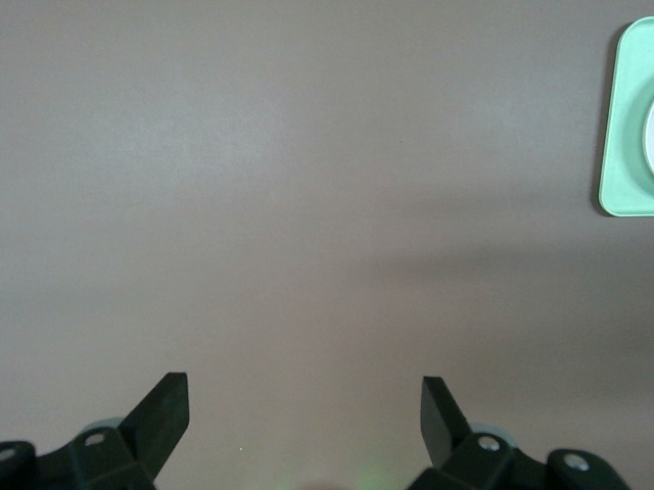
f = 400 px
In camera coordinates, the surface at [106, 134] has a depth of 56.3 centimeters.
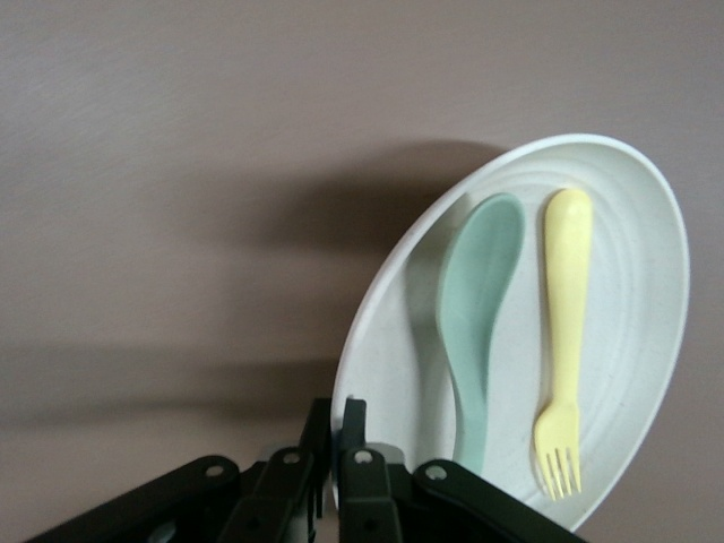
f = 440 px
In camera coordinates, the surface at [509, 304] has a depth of 19.7 centimeters.
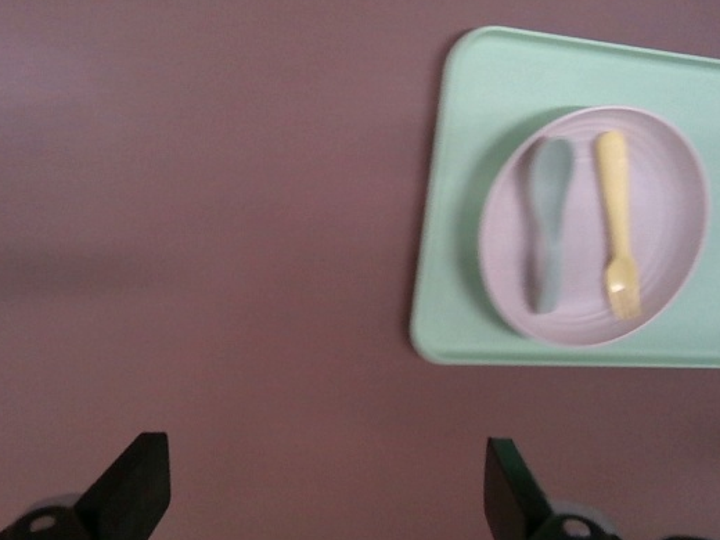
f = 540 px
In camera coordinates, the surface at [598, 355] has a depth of 48.2 centimeters.
